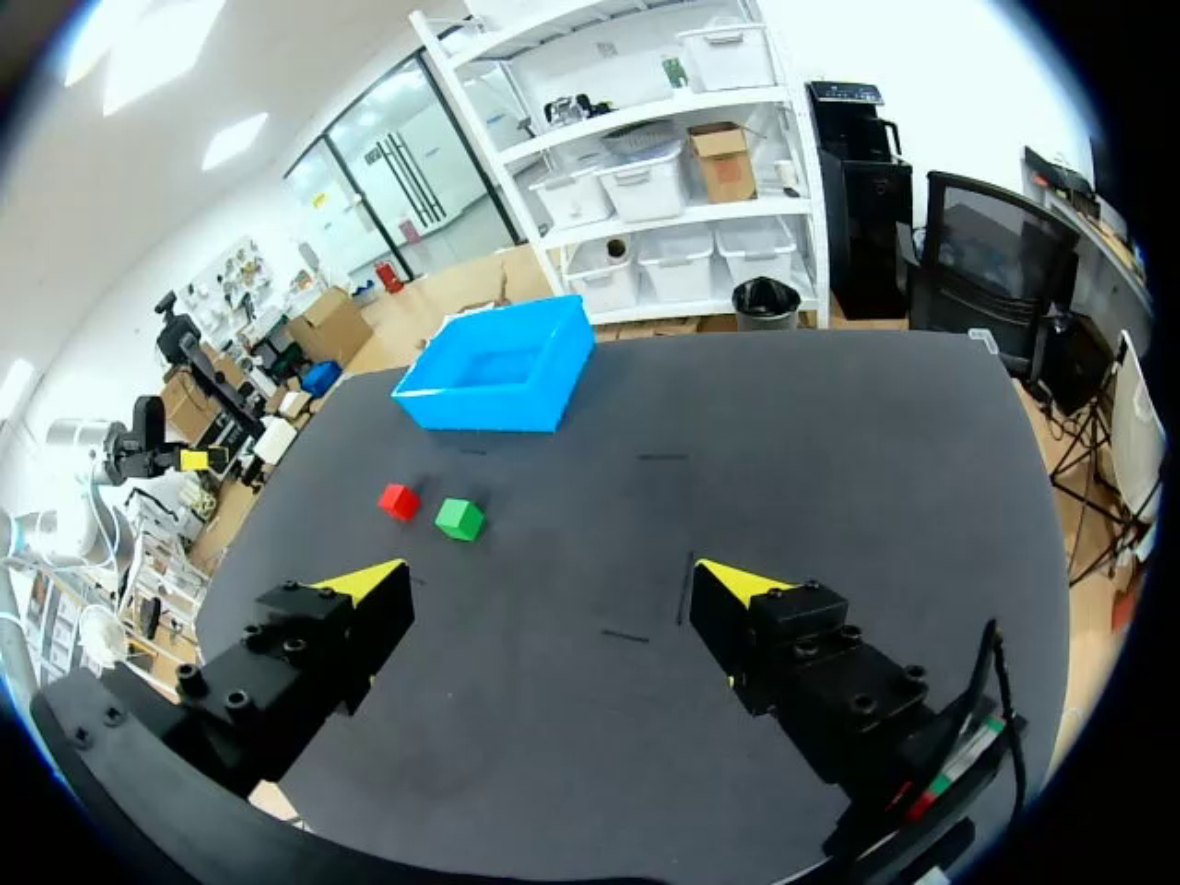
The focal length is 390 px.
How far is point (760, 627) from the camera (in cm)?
6.7
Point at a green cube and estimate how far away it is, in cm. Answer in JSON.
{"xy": [461, 520], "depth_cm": 34.6}
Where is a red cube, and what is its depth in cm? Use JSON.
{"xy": [399, 502], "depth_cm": 40.0}
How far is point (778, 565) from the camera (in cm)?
23.7
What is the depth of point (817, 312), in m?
1.257
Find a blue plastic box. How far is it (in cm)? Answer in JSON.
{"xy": [502, 367], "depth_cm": 54.4}
